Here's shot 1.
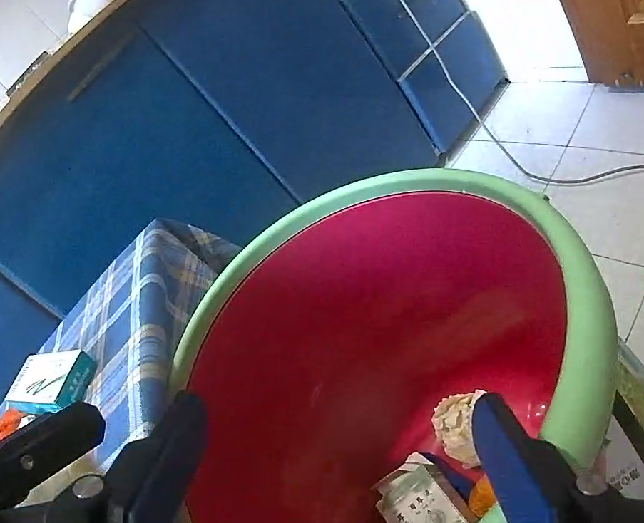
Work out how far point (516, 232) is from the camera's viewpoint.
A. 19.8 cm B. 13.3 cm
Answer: A.
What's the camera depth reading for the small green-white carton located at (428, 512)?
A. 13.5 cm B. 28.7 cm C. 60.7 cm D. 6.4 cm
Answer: B.
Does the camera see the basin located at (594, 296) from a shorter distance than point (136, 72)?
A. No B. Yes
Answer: B.
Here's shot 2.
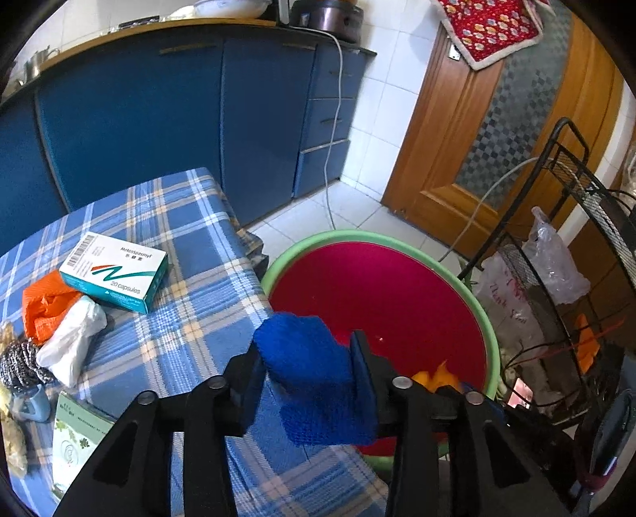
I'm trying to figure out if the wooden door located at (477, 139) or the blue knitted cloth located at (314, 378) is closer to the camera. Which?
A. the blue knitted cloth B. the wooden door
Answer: A.
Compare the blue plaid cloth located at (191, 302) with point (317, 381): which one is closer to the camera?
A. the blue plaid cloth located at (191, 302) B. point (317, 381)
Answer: B.
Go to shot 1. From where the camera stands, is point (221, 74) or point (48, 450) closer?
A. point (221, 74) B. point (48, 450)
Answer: B.
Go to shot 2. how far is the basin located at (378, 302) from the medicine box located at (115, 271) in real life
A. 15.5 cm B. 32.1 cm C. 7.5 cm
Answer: B.
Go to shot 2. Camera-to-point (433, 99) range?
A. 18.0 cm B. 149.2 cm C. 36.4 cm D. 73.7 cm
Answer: D.
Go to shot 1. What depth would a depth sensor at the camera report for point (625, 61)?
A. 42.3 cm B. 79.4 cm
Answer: B.
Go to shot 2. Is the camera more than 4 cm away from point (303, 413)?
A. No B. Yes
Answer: B.
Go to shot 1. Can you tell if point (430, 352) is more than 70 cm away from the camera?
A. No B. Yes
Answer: A.
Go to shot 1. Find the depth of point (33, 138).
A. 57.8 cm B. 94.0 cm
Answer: A.
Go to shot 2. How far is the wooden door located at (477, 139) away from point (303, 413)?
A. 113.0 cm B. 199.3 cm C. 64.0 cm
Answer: A.
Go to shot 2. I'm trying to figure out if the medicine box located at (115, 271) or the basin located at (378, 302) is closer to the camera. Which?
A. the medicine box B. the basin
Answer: A.
